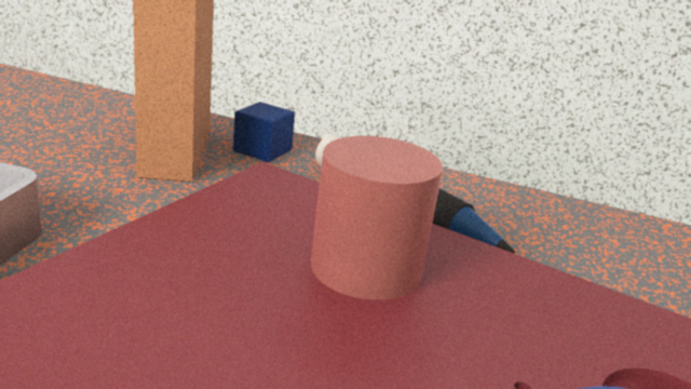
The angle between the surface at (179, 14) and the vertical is 0 deg.
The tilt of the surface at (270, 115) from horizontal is 1 deg.
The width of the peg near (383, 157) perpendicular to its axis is 4.0 centimetres.
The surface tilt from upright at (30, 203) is 0 deg.
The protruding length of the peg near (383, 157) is 4.3 centimetres.
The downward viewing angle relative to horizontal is 25 deg.
